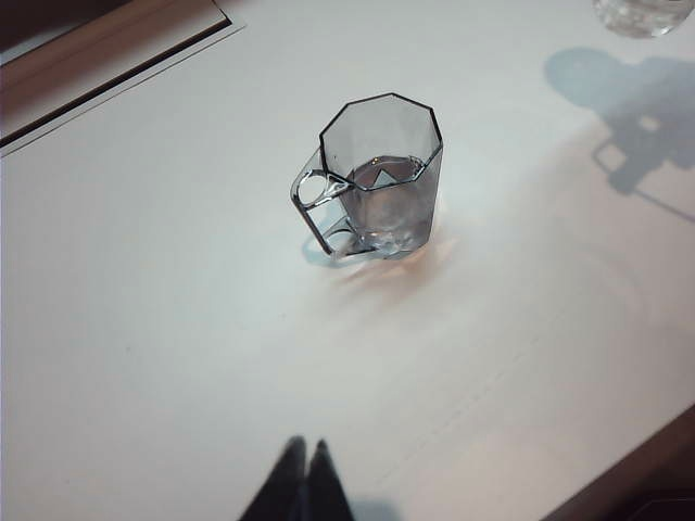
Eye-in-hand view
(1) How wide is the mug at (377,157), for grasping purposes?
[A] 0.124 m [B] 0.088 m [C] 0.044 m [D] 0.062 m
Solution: [B] 0.088 m
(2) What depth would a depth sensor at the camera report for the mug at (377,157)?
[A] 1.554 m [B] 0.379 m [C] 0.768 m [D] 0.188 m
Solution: [B] 0.379 m
